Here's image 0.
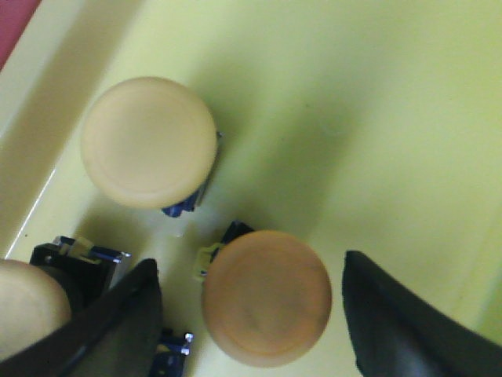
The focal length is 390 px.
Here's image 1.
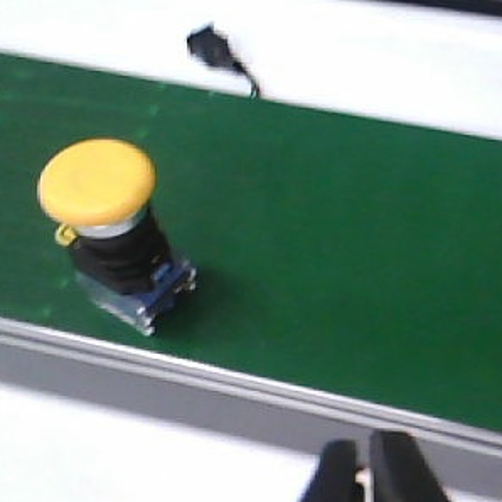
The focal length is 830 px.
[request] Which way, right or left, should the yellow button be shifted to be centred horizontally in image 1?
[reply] right
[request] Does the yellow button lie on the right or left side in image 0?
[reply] left
